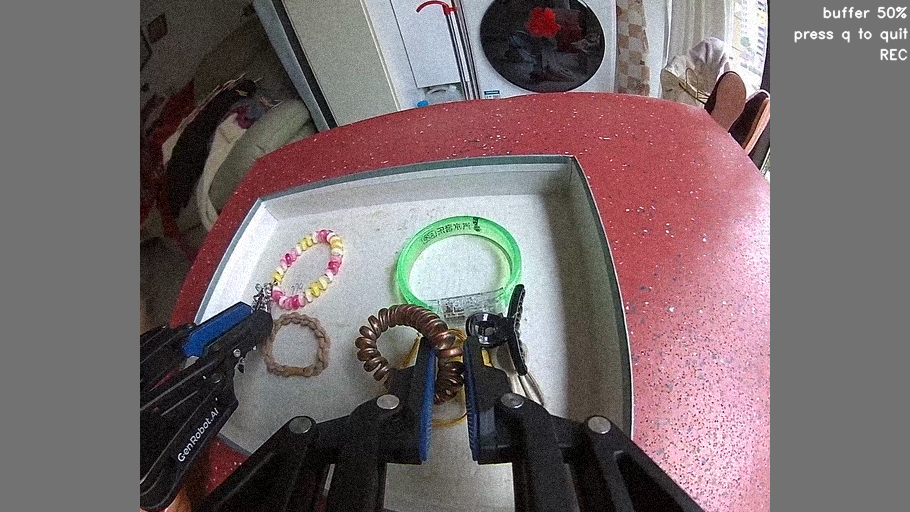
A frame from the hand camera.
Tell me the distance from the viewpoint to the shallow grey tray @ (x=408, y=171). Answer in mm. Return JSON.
{"value_mm": 209}
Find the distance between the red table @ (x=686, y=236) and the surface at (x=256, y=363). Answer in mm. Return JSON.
{"value_mm": 339}
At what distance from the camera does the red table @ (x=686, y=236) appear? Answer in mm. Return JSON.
{"value_mm": 167}
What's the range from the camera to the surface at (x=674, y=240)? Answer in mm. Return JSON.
{"value_mm": 167}
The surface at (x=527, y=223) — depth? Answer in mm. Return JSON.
{"value_mm": 196}
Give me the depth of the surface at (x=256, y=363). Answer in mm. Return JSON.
{"value_mm": 163}
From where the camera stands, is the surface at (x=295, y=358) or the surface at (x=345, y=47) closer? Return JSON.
{"value": "surface at (x=295, y=358)"}
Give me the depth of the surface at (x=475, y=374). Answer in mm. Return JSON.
{"value_mm": 87}
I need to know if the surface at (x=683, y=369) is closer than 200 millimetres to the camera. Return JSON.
{"value": true}
